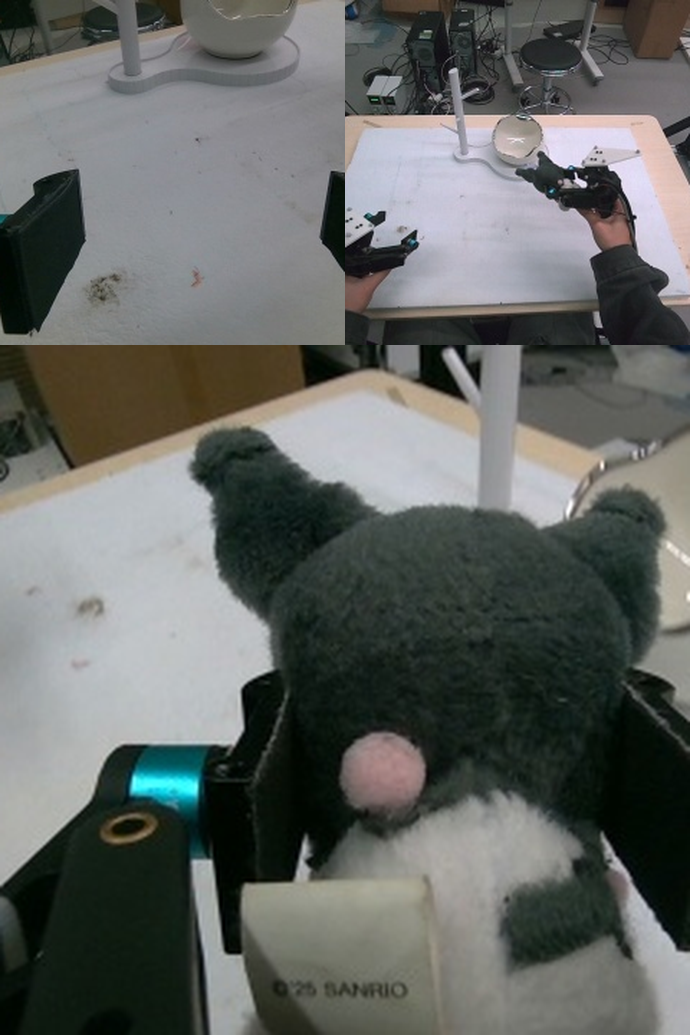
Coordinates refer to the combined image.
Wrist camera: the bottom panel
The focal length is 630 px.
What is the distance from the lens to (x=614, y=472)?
0.285 metres

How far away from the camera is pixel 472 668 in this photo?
0.070 m

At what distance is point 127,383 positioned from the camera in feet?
5.970

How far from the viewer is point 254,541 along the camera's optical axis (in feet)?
0.295

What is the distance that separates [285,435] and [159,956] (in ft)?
1.884

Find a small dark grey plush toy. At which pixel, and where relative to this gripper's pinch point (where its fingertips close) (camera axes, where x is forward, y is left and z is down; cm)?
(438, 648), offset (-4.1, 0.5, -1.1)

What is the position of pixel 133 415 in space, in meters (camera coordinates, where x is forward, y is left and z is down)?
(1.879, 0.620, -0.811)

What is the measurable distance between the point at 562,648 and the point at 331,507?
4.0 centimetres

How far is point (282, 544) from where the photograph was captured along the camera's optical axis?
9.0cm

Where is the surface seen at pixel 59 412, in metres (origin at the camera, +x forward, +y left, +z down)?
(1.833, 0.815, -0.795)

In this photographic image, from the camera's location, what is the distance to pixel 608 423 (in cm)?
190.0

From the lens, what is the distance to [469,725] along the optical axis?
7.1 cm

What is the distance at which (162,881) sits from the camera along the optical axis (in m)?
0.059

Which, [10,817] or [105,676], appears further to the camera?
[105,676]

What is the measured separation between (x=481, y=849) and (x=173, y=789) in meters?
0.037

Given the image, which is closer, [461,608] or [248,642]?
[461,608]

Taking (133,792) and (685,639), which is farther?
(685,639)

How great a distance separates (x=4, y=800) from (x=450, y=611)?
294 millimetres
